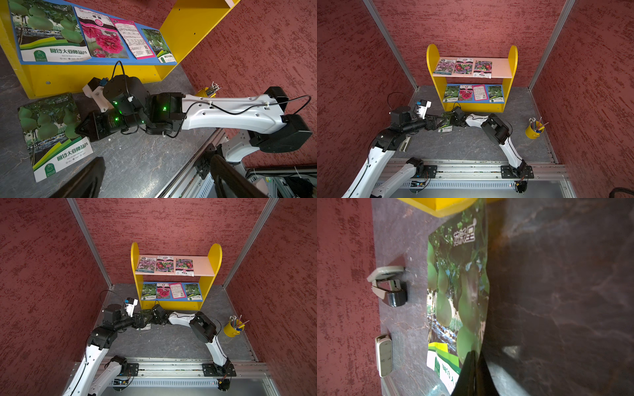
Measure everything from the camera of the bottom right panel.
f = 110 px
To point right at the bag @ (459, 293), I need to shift 1.4 cm left and 4.3 cm up.
